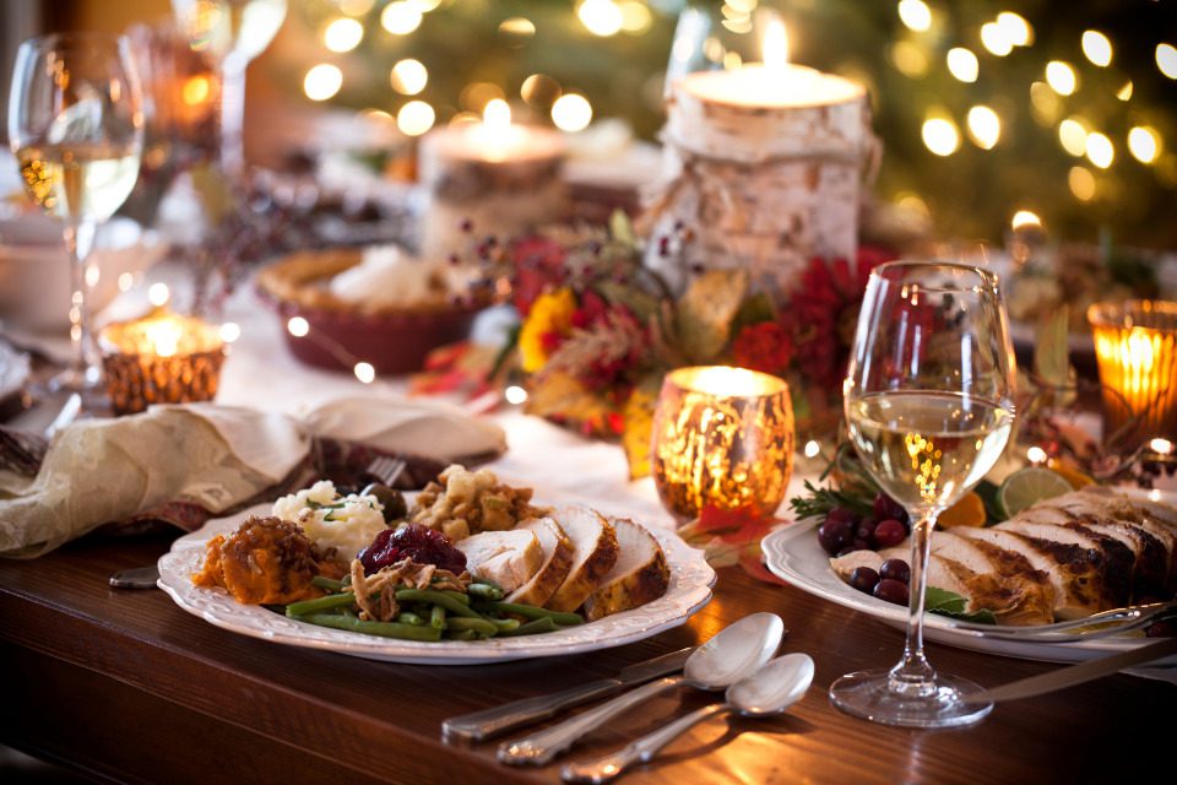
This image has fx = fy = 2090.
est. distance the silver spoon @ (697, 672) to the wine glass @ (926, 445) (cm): 16.2
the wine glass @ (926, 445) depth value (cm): 98.8
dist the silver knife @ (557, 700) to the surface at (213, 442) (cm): 36.1
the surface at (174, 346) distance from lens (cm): 144.1
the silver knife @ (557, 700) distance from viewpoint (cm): 100.1
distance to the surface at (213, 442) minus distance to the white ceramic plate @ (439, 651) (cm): 25.4
